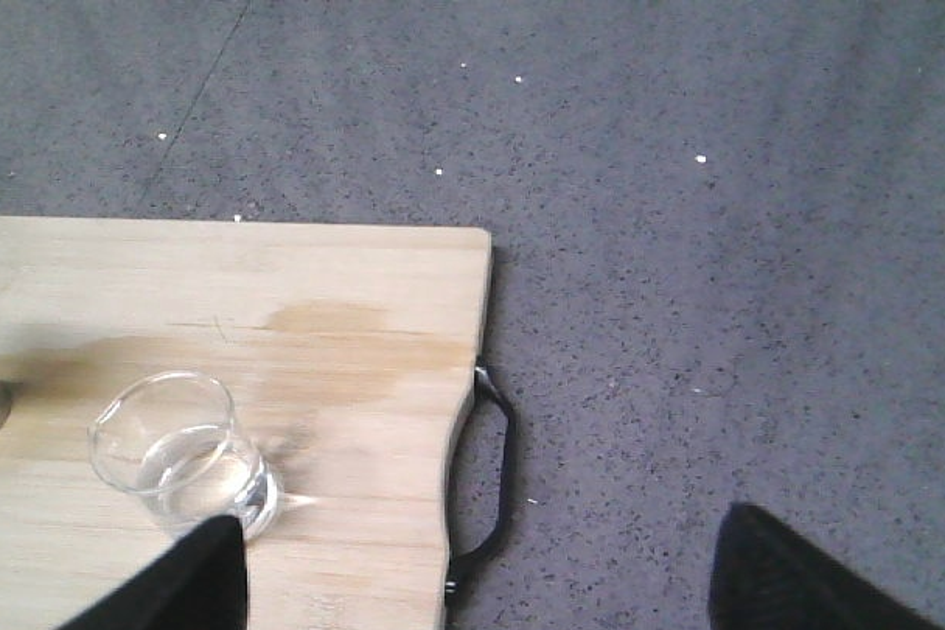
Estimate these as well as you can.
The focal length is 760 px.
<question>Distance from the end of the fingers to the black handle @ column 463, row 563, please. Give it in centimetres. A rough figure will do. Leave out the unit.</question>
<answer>19</answer>
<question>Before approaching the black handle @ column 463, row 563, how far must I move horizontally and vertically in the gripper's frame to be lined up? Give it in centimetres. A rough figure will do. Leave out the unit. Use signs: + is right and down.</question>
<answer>-1, 11</answer>
